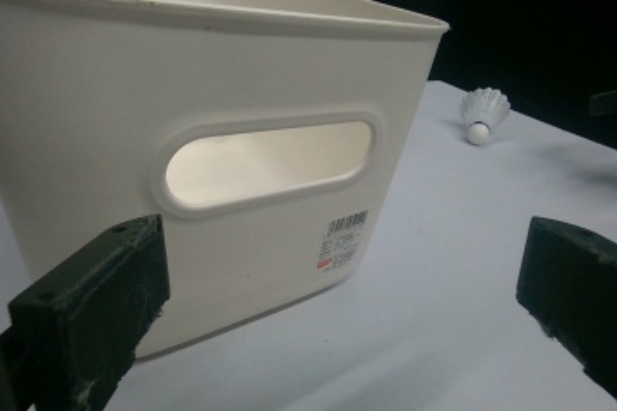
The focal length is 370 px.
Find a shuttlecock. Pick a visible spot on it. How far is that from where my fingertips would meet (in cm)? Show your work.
Where the fingertips would meet: at (343, 226), depth: about 11.2 cm
Shuttlecock: at (485, 105), depth: about 48.1 cm
Ahead = object depth - fingertip depth = 48.1 - 11.2 = 36.9 cm
Right of the fingertips: about 22.0 cm
Down from the fingertips: about -13.6 cm
Straight-line distance = sqrt(ahead^2 + right^2 + down^2) = sqrt(36.9^2 + 22.0^2 + (-13.6)^2) = 45.1 cm
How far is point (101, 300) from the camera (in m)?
0.06
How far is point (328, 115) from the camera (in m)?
0.13
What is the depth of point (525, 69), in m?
0.68
